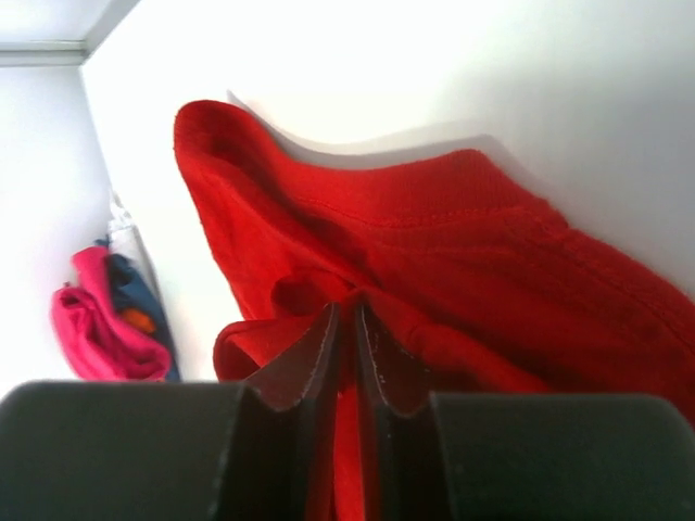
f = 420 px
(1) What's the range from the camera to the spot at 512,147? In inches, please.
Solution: 4.0 inches
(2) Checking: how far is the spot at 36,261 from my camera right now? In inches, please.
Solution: 26.7 inches
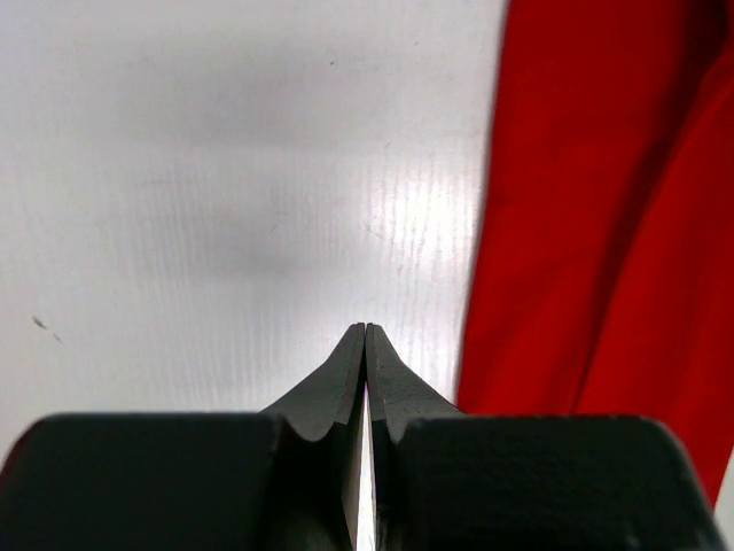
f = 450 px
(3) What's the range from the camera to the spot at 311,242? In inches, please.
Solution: 8.4 inches
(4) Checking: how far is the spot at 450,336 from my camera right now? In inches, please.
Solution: 9.1 inches
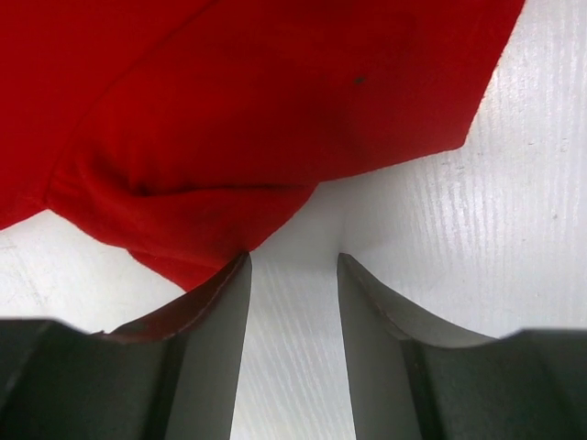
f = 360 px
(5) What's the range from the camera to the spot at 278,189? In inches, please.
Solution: 5.4 inches
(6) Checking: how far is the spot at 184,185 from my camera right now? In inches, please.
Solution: 5.6 inches
